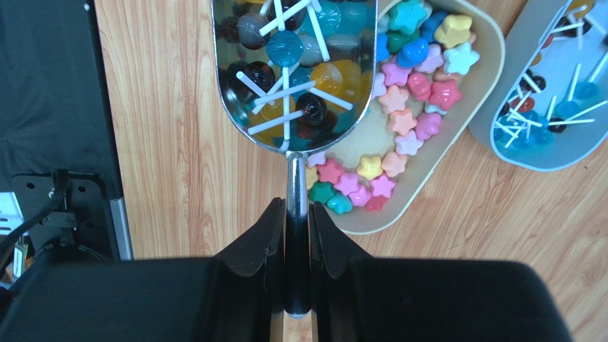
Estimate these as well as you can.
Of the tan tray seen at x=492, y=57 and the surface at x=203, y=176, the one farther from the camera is the surface at x=203, y=176.
